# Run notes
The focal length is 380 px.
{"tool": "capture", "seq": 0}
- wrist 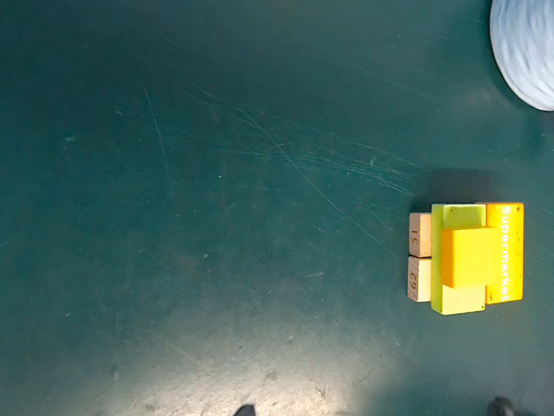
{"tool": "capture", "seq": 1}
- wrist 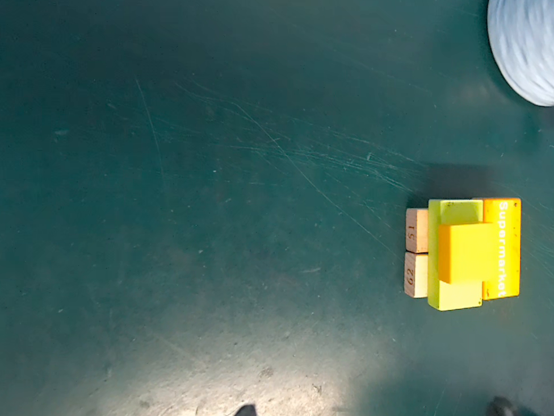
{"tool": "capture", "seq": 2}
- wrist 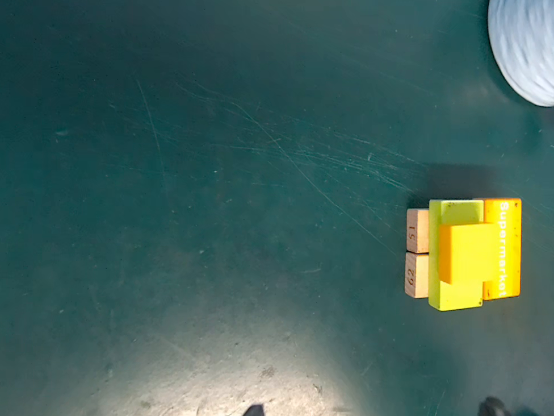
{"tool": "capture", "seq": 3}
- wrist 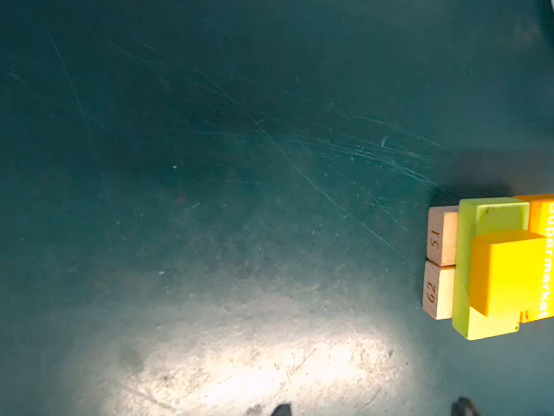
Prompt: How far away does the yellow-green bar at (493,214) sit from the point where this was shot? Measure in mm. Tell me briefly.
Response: It's about 151 millimetres away.

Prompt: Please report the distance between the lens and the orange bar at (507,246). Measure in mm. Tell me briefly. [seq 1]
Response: Close to 208 millimetres.

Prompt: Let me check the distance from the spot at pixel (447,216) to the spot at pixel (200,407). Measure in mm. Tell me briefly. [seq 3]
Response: Around 132 millimetres.

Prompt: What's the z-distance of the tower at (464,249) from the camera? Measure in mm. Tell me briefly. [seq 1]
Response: Its depth is about 189 millimetres.

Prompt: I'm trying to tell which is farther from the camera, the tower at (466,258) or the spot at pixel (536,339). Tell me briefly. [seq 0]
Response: The spot at pixel (536,339) is the more distant one.

